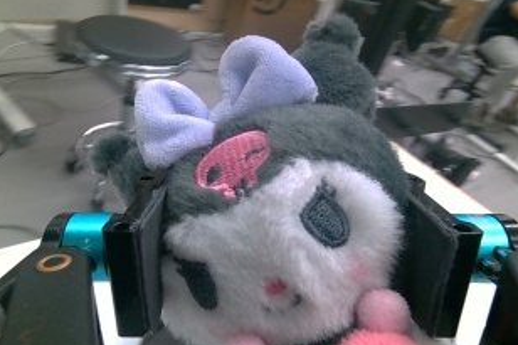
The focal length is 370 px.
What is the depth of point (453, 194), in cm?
57.8
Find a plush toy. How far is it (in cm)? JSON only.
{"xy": [288, 179], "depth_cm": 8.1}
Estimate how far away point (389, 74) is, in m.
3.055
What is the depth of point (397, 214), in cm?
8.6
